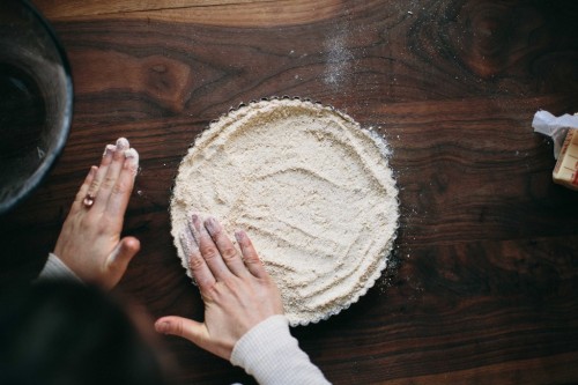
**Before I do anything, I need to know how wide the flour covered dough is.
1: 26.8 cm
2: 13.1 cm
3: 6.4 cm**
1

